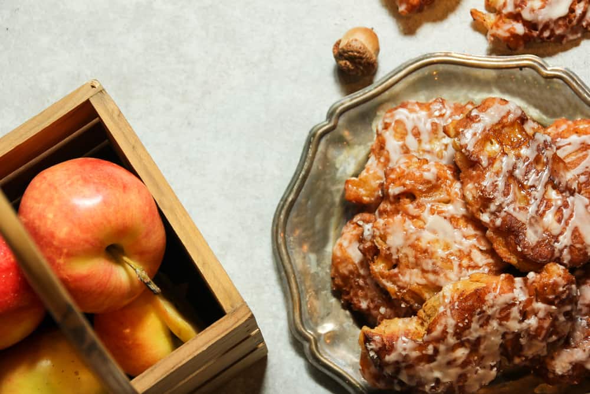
grip width for the fried dough chunk near (426, 233):
2.6 in
grip width for the red apple near (95, 230):
2.9 in
measured depth of the red apple near (95, 230):
19.1 in
